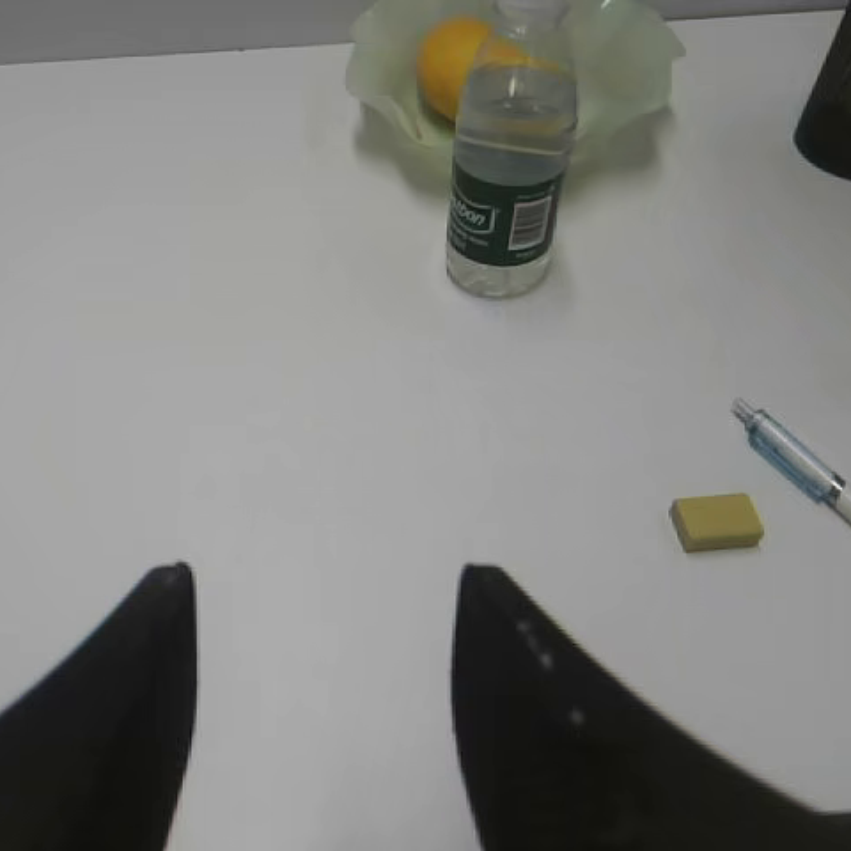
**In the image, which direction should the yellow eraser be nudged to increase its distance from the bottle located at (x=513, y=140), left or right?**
right

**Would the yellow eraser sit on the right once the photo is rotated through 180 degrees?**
no

